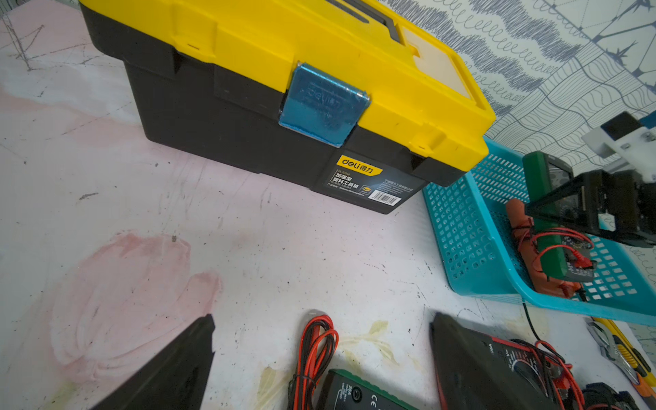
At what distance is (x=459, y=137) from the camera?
221 millimetres

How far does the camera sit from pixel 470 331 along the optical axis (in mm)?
276

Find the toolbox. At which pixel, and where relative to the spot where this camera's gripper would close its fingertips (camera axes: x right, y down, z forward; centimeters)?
(284, 53), offset (-2.9, -15.1, 7.5)

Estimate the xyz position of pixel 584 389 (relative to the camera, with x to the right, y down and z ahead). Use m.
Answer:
(0.368, 0.251, 0.325)

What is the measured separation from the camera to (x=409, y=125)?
207mm

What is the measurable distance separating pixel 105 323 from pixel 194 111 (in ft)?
0.585

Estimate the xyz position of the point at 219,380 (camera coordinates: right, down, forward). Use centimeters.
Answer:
(-8.4, 13.6, 18.4)

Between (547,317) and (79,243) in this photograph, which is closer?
(79,243)

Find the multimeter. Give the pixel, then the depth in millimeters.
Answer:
[554, 253], 322 millimeters

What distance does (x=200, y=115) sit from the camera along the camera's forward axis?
225 mm

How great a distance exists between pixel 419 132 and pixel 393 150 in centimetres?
2.8

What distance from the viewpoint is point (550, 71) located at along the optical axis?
1.346 ft

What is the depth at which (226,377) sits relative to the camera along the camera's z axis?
186 millimetres

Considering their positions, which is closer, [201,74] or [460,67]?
[201,74]

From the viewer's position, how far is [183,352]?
0.075 metres

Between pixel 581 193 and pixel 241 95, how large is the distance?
41.9cm

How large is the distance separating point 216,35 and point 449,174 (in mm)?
244

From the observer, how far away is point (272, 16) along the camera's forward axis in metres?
0.159

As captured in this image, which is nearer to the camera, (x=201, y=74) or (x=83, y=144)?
(x=201, y=74)

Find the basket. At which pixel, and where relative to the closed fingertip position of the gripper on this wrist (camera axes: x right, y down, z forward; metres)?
(462, 231), offset (0.189, -0.009, 0.220)
